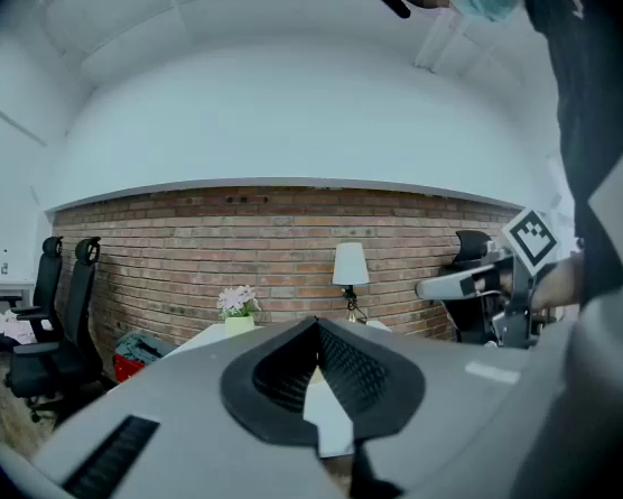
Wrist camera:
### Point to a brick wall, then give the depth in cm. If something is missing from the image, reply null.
(273, 241), 82.2 centimetres

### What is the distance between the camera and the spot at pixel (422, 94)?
Maybe 85.4 centimetres.

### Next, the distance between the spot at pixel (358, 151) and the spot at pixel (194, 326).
Estimated: 123.1 centimetres.

